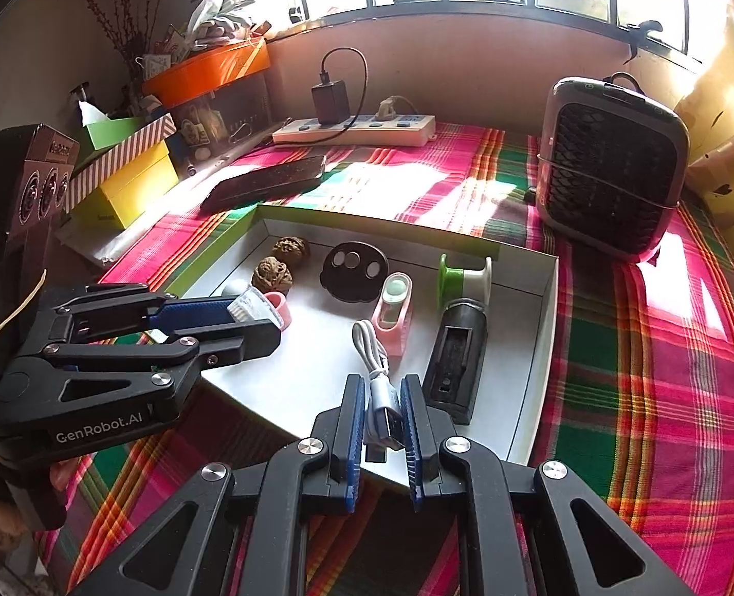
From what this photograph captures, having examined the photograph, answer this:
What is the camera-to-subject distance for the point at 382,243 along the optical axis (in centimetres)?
22.2

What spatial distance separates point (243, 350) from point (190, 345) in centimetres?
2.8

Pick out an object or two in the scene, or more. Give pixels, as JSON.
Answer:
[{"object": "coiled white USB cable", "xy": [376, 366]}]

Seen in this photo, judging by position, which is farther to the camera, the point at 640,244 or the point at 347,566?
the point at 640,244

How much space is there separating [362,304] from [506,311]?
92 mm

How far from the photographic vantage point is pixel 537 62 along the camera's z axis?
329 mm

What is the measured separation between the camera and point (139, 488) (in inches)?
5.29

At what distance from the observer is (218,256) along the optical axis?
0.234 m

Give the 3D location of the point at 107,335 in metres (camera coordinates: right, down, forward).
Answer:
(-0.133, 0.018, 0.121)

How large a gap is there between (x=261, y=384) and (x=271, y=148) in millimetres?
438

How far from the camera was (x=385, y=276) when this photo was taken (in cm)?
19.7

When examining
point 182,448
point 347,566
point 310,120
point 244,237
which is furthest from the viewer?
point 310,120

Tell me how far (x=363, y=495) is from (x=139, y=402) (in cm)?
10.6

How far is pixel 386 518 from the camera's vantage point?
11.9 centimetres

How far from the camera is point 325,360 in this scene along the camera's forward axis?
0.181 meters

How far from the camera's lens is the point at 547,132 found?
183 mm

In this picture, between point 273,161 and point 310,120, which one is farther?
point 310,120

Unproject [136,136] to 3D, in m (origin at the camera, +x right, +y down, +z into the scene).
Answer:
(-0.348, -0.244, 0.335)
